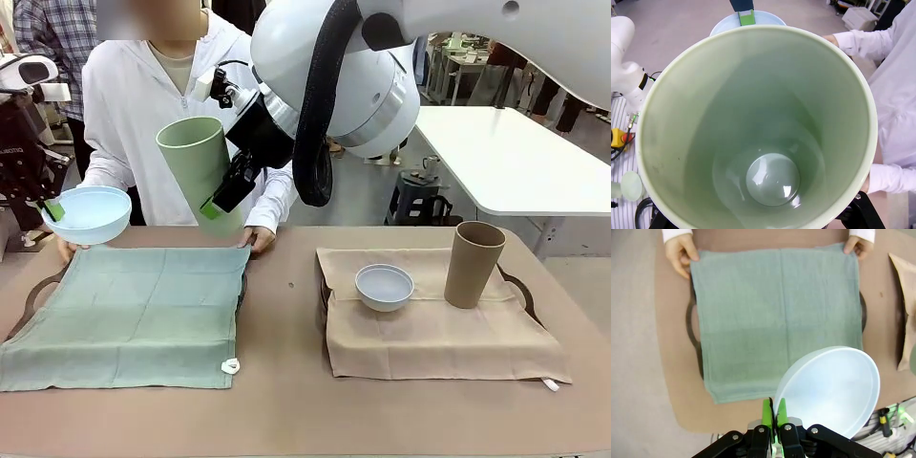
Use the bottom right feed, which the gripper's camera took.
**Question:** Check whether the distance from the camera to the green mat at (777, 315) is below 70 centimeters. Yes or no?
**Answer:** Yes.

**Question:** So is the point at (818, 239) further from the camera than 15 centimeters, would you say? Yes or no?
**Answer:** Yes.

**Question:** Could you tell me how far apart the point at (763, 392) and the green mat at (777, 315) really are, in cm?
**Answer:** 18.9 centimeters.

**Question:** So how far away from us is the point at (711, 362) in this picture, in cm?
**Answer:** 38.8 centimeters.

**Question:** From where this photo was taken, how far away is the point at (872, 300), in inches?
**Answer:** 16.6 inches.

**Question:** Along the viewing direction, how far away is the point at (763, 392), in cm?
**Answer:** 42.0 centimeters.

